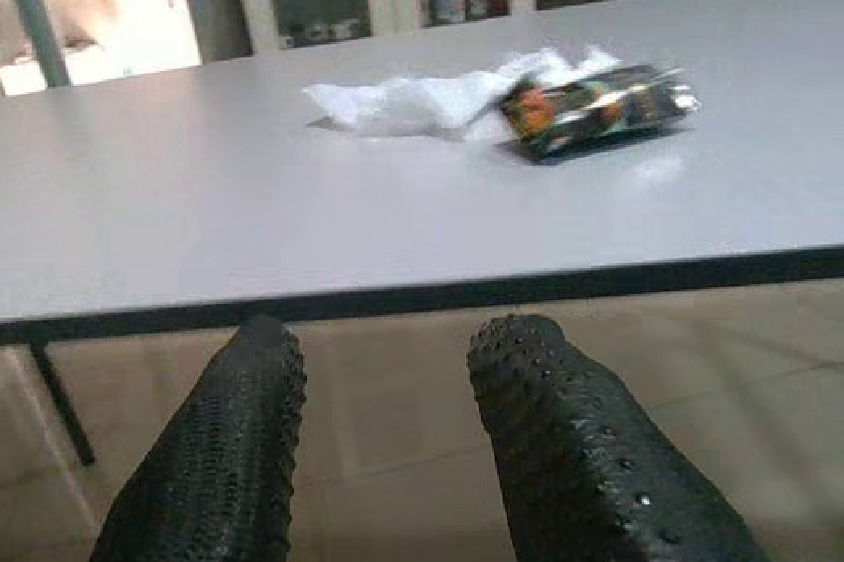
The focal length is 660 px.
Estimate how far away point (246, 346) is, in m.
0.087
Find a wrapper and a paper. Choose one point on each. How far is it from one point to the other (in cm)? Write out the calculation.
Wrapper: pixel (599, 109), depth ~ 35.3 cm
Paper: pixel (422, 102), depth ~ 42.3 cm
Gap in the image plane ~ 9.0 cm
Depth gap = 42.3 - 35.3 = 7.0 cm
Distance = sqrt(gap in the image plane**2 + depth gap**2) = sqrt(9.0**2 + 7.0**2) = 11.4 cm
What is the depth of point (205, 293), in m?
0.301
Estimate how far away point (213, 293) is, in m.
0.299
